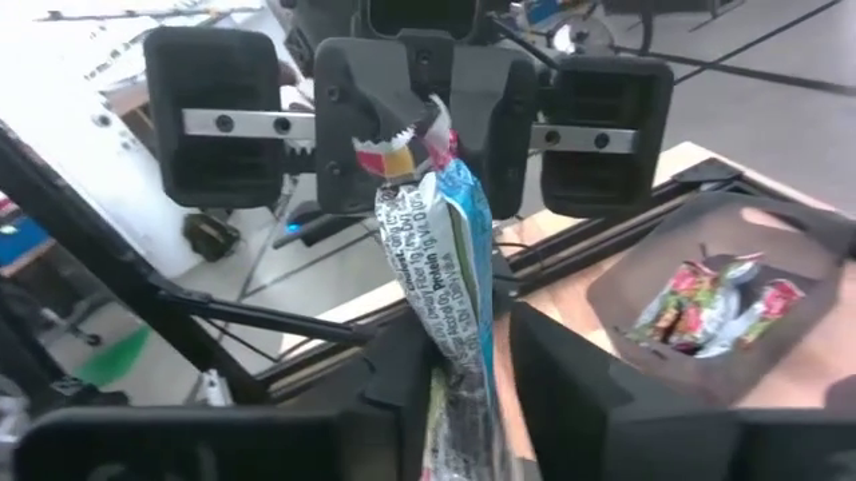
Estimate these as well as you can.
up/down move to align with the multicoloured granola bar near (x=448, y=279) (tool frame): 2 cm up
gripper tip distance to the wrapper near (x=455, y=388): 2 cm
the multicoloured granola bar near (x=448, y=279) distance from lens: 8 cm
